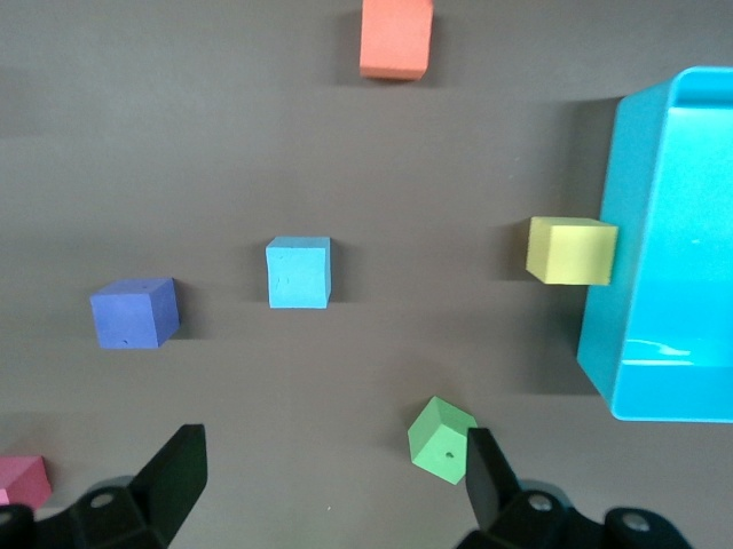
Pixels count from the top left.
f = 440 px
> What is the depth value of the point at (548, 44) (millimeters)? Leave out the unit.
434
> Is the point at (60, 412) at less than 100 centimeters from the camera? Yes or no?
Yes
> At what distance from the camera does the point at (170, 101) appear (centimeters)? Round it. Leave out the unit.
45
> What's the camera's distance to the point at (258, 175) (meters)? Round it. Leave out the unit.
0.47
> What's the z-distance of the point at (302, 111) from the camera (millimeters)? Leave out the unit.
453
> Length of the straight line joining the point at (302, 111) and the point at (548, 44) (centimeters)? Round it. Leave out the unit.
25
